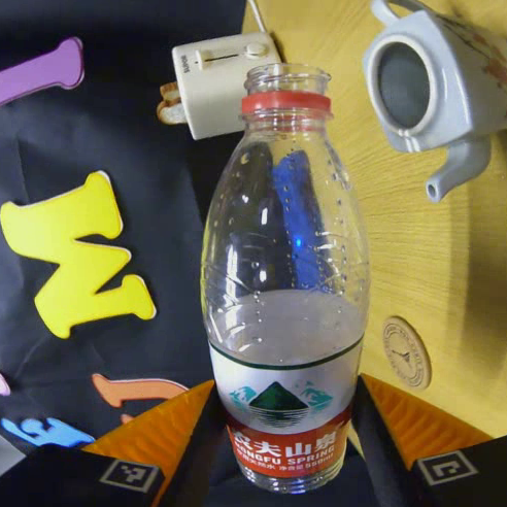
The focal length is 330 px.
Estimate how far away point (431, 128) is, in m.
0.122
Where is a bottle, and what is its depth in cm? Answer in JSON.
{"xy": [284, 258], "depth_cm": 9.1}
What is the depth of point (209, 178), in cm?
58.9
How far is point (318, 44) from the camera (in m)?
0.347
